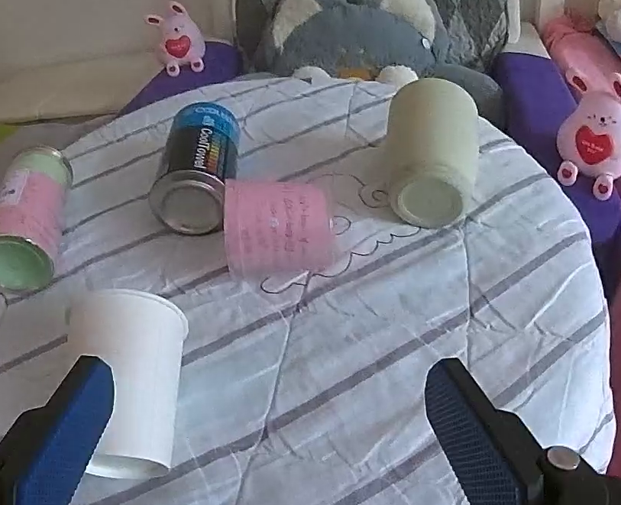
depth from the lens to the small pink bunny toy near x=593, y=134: 530 mm
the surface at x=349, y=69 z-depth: 916 mm
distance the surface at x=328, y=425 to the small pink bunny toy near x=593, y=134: 530 mm
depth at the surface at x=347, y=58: 911 mm
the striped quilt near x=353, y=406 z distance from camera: 243 mm
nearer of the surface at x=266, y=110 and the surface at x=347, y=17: The surface at x=266, y=110
